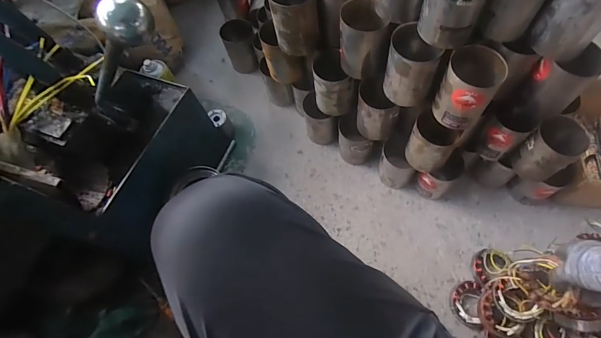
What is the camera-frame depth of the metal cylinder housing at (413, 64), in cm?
63.1
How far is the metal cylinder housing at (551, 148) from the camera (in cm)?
70.2
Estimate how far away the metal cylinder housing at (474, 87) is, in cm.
60.3
